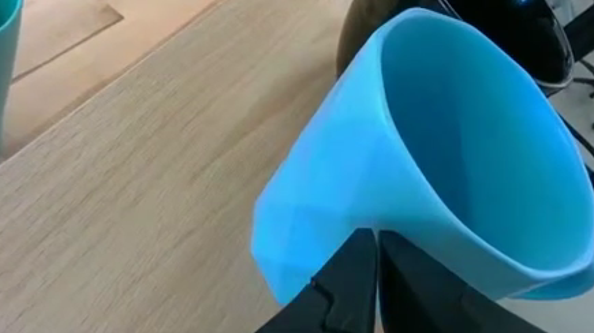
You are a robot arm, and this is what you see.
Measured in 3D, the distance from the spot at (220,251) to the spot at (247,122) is 6.4 cm.
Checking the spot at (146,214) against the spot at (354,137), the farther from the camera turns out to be the spot at (146,214).
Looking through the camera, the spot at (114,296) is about 14.8 cm away.
